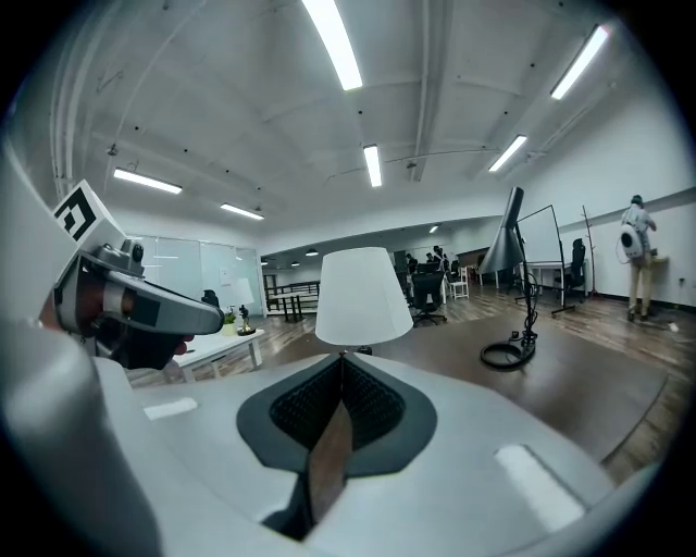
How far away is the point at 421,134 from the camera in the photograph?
2302mm

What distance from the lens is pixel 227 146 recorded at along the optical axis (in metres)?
2.072

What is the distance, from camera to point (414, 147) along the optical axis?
2770 mm

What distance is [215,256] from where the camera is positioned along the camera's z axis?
3.587 m

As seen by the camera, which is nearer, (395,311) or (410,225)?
(395,311)

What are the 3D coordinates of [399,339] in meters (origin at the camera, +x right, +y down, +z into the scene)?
(0.228, 0.289, 0.666)

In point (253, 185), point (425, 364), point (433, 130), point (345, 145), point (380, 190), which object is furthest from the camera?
point (380, 190)

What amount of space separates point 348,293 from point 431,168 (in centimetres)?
440.2

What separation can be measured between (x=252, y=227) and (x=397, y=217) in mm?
4545

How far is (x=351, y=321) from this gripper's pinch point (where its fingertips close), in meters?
0.166

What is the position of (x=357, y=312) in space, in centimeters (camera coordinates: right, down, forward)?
(1.7, 6.6, 27.1)

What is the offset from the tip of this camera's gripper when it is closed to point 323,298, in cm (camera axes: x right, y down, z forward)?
(-3.8, -0.4, 20.5)

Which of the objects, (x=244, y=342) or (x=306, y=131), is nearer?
(x=244, y=342)

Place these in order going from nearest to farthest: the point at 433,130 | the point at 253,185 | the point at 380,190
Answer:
the point at 433,130 < the point at 253,185 < the point at 380,190

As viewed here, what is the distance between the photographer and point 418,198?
3.822 metres

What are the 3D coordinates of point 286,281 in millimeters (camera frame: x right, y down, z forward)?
(-2063, 269, 5402)

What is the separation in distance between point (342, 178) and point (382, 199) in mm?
1178

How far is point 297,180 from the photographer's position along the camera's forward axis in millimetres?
3515

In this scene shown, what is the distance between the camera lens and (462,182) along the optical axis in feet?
11.272

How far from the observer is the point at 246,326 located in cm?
95.4

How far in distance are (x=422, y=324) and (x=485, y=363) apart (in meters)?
2.391

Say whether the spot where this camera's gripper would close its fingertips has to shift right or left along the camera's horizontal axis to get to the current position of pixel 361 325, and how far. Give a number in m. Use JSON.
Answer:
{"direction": "right", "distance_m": 0.031}

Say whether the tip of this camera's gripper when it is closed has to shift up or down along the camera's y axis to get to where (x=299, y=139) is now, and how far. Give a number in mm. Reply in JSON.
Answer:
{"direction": "up", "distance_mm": 2423}

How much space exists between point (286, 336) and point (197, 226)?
11.365ft

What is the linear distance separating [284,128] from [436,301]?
12.291 feet

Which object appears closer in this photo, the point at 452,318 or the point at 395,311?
the point at 395,311

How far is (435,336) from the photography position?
0.628m
